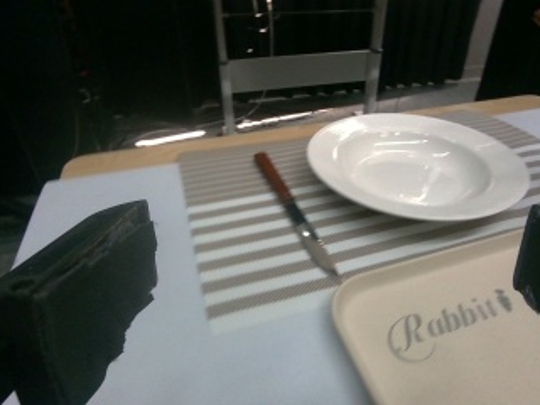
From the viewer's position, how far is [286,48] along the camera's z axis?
6.382 feet

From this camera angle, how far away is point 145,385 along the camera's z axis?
218 millimetres

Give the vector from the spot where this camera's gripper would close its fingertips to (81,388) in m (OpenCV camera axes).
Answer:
(-0.052, 0.025, -0.046)

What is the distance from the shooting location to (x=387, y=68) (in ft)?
7.68

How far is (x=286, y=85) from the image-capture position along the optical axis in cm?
176.3

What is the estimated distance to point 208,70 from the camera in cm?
205.3

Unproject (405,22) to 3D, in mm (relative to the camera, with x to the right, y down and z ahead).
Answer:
(841, -1113, 2198)

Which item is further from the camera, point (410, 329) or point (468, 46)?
point (468, 46)

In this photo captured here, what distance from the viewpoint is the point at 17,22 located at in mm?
1151

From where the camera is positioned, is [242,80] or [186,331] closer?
[186,331]

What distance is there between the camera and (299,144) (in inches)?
18.08

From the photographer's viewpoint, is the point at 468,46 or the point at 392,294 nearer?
the point at 392,294

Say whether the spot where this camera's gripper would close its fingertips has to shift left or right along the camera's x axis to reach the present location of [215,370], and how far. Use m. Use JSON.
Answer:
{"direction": "left", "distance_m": 0.052}

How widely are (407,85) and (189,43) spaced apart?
1460 millimetres

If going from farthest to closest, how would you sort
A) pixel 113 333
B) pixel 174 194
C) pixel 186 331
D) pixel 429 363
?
pixel 174 194 → pixel 186 331 → pixel 429 363 → pixel 113 333

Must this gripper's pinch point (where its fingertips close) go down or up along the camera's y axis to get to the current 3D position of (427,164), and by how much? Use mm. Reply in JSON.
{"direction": "up", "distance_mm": 50}

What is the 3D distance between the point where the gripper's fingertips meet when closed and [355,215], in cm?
23.2

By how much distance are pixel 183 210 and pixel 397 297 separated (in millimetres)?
209

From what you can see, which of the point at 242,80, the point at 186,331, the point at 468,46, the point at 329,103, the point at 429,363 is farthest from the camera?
the point at 468,46

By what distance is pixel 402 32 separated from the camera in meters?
2.23

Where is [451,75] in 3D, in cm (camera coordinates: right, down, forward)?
(129.1, -90.8, 250.1)

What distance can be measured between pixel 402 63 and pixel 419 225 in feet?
7.73

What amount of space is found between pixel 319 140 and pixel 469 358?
250 millimetres

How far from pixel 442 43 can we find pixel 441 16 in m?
0.18

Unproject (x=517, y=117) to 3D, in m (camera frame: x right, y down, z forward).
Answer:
(0.368, -0.127, 0.514)

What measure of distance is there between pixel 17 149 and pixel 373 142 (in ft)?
4.15

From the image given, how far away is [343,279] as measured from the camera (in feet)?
0.90
